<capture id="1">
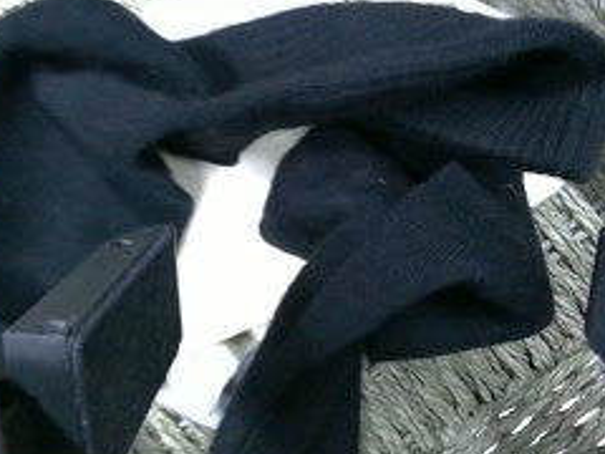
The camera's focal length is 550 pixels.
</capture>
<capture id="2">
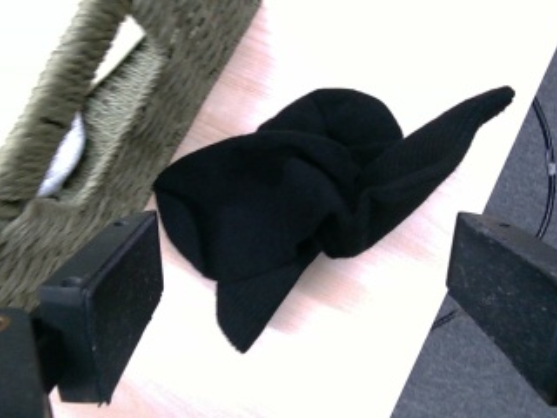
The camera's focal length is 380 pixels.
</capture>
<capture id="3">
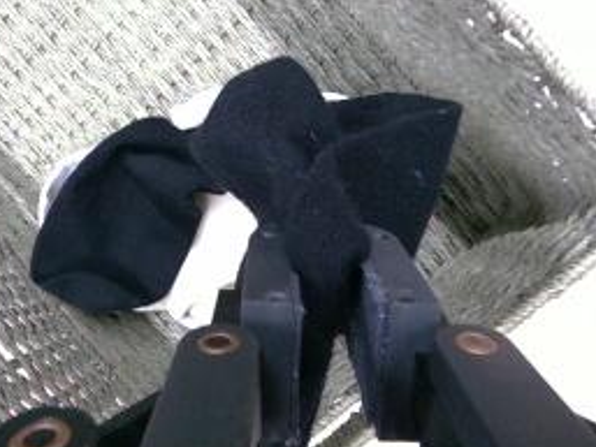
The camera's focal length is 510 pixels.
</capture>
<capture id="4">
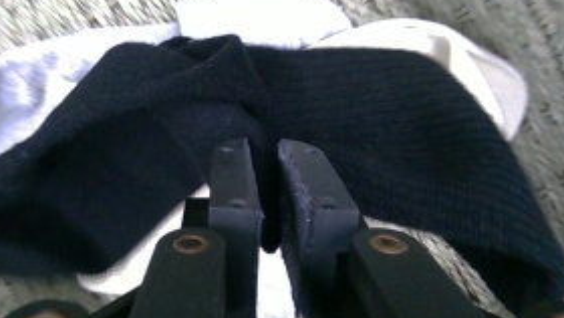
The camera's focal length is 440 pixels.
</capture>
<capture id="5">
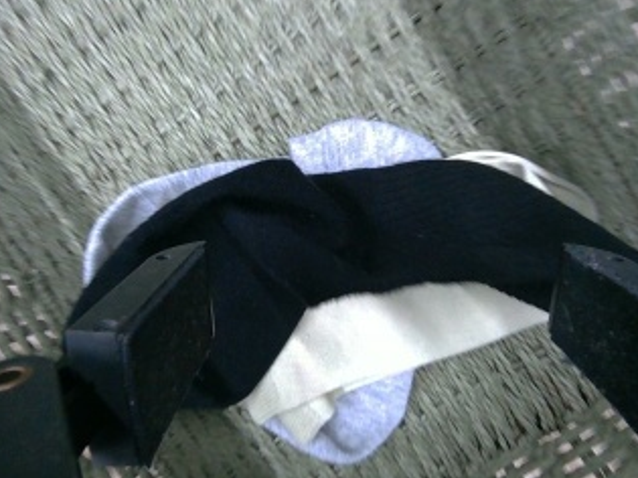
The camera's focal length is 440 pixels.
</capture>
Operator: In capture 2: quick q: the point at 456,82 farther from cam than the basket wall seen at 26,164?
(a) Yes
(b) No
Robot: (a)
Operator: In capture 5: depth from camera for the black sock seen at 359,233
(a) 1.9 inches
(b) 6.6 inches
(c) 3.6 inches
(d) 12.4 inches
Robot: (b)
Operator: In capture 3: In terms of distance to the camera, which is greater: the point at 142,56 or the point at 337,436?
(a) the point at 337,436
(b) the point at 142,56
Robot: (b)
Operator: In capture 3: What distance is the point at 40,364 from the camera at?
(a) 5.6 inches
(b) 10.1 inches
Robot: (b)
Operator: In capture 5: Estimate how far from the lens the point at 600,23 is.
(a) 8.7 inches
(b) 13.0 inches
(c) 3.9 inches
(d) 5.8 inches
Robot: (d)
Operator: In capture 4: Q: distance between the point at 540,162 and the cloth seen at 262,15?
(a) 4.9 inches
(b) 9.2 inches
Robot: (a)
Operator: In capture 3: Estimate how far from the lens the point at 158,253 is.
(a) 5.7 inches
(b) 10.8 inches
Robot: (b)
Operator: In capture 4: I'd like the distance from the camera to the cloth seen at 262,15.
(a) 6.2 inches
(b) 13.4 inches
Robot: (a)
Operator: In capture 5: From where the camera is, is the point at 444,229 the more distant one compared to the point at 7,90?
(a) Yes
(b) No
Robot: (b)
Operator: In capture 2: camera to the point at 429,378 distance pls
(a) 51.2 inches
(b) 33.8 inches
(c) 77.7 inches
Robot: (b)
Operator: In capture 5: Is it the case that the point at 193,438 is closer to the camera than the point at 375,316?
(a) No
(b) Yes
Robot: (a)
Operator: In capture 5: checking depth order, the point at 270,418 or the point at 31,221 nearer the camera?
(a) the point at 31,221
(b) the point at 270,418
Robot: (b)
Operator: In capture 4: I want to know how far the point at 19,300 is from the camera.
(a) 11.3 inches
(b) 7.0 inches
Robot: (b)
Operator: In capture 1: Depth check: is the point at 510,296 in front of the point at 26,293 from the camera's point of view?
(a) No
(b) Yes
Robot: (b)
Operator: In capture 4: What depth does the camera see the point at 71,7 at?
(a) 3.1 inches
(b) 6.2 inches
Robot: (b)
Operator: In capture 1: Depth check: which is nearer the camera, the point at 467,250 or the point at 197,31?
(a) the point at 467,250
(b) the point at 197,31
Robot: (a)
